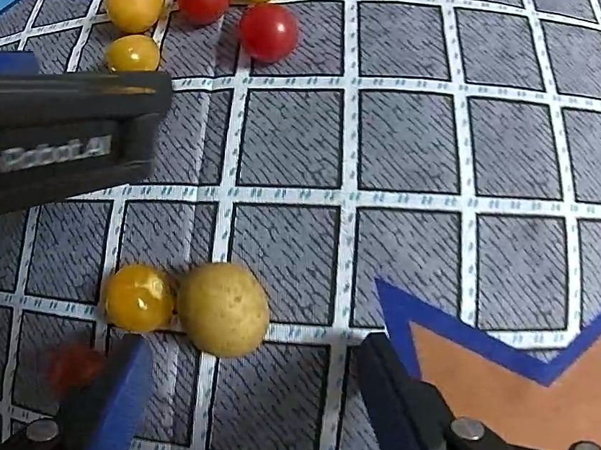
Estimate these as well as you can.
Which way the orange star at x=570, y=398 moves to reach the larger speckled brownish-yellow fruit at x=221, y=304, left or right in the image: left.
Sliding the larger speckled brownish-yellow fruit at x=221, y=304 over to the red tomato at x=269, y=30 would move it in the image in this vertical direction: up.
Horizontal move in the image needed to bring the orange star to the red tomato at x=269, y=30: left.
Sliding the red tomato at x=269, y=30 over to the orange star would move it in the image in this vertical direction: down.
